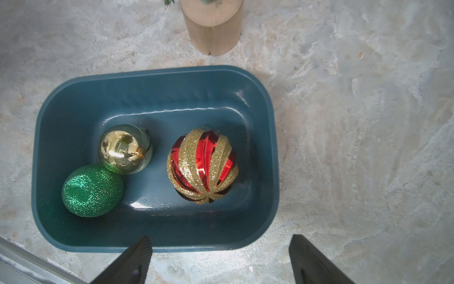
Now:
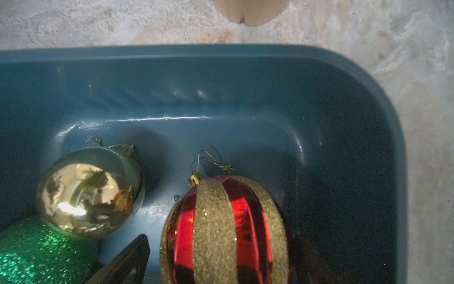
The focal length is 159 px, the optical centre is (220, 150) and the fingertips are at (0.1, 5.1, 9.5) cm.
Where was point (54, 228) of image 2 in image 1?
[105, 164]
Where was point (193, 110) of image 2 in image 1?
[181, 105]
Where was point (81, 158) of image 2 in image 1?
[118, 128]
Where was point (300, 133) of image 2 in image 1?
[245, 111]
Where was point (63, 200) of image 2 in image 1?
[110, 149]
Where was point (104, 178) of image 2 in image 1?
[131, 139]
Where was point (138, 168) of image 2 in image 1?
[149, 137]
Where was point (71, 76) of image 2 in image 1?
[112, 87]
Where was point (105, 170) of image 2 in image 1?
[131, 134]
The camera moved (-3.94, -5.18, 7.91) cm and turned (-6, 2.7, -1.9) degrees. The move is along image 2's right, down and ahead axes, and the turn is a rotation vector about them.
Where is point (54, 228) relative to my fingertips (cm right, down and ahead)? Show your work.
Same point in image 1: (105, 164)
Lens distortion: small
With the camera's turn undone = (105, 164) rotated by (6, -2.7, 1.9) degrees = (93, 143)
Shift in y = 143 - 228 = -85 px
Pixels from centre = 143 - 150 = -7 px
Depth = (focal length * move down - pixels from centre * move ahead) / shift = (159 * (-5.18) - (-7) * 7.91) / (-85) = (-823.62 - (-55.37)) / (-85) = -768.25 / (-85) = 9.0 cm
Right of the camera ~ -9.4 cm
Down from the camera ~ 4.1 cm
Offset = (right, down, depth) - fingertips = (-9.4, 4.1, 9.0) - (0.1, 5.1, 9.5) = (-9.5, -1.0, -0.5) cm
Between the fingers? no
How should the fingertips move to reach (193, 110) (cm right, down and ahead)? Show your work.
Same point in image 1: (181, 105)
Lens distortion: small, but non-square pixels can throw off triangulation
Depth ~ 13.2 cm
Right of the camera ~ -2.2 cm
Down from the camera ~ -3.1 cm
Offset = (right, down, depth) - fingertips = (-2.2, -3.1, 13.2) - (0.1, 5.1, 9.5) = (-2.3, -8.2, 3.7) cm
Between the fingers? no
